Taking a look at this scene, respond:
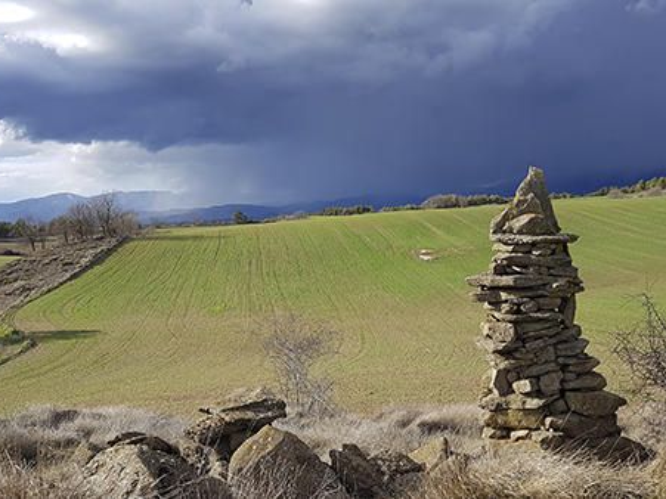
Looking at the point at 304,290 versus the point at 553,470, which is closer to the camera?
the point at 553,470

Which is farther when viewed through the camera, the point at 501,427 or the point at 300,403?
the point at 300,403

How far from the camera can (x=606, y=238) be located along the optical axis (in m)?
72.7

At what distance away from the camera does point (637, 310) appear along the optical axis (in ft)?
143

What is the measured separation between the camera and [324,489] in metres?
5.97

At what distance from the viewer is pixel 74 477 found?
532 cm

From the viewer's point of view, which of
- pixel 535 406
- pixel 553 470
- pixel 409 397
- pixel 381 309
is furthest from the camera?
pixel 381 309

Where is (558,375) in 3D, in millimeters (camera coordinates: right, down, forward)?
(2668, 1494, 8431)

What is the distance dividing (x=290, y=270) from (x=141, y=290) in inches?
557

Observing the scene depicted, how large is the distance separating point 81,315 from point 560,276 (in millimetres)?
52563

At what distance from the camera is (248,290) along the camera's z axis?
61.6 meters

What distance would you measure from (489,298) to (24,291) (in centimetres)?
6418

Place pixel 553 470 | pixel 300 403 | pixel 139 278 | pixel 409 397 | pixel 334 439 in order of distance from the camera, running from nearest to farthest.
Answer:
pixel 553 470 < pixel 334 439 < pixel 300 403 < pixel 409 397 < pixel 139 278

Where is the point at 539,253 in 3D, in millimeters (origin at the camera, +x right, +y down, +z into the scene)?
(2515, 46, 8675)

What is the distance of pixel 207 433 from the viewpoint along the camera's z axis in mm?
7577

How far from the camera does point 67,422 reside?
15.4 meters

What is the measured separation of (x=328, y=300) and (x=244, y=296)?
7.97 m

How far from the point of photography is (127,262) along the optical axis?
7488cm

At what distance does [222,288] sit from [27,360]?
23471 millimetres

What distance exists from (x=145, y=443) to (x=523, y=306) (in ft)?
14.9

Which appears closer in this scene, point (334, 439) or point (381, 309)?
point (334, 439)

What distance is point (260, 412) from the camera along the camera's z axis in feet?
27.1

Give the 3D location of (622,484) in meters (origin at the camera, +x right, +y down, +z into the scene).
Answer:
(2.21, 1.80, 5.46)
